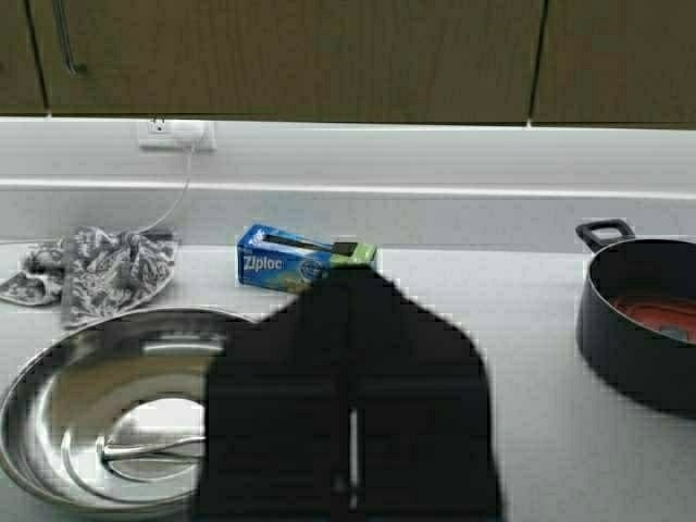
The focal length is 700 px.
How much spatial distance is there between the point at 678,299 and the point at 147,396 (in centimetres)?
65.3

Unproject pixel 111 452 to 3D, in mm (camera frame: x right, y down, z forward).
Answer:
(-258, 199, 669)

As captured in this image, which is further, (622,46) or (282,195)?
(282,195)

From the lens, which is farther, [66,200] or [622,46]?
[66,200]

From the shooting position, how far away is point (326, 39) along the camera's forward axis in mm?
579

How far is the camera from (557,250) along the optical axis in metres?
1.036

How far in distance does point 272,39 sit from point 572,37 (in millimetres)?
249

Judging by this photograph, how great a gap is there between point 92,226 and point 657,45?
2.593 ft

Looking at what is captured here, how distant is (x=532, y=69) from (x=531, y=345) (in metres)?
0.367

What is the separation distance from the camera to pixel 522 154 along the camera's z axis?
3.223 ft

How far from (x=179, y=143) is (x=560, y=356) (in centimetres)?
57.7

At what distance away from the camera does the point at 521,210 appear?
100.7 cm

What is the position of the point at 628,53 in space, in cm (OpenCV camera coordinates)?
(20.7, -16.2, 58.0)

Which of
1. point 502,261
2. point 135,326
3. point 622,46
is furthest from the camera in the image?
point 502,261

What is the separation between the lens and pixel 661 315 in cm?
85.9

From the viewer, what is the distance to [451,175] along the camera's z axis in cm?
99.4

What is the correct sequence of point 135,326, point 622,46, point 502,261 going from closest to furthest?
point 622,46
point 135,326
point 502,261

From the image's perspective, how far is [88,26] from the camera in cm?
57.5

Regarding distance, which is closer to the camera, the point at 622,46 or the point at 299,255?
the point at 622,46

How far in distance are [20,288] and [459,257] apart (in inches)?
23.50

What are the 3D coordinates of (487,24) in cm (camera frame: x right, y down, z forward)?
(8.8, -18.3, 56.9)

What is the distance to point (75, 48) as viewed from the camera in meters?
0.583

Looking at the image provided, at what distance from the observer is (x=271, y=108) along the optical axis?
23.88 inches
